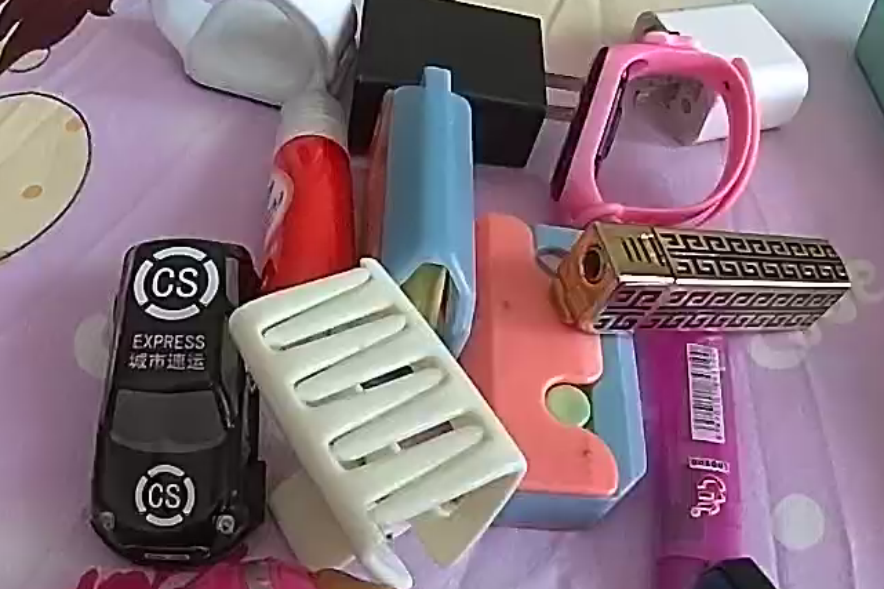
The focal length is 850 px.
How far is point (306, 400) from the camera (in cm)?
13.6
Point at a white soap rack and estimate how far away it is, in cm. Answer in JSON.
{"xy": [375, 408], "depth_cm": 13.5}
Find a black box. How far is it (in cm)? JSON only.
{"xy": [450, 51], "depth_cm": 21.2}
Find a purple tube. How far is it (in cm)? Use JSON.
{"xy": [699, 462], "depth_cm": 16.8}
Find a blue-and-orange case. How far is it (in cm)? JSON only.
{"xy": [556, 396], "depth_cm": 17.0}
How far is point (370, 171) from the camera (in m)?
0.201
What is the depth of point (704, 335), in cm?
18.9
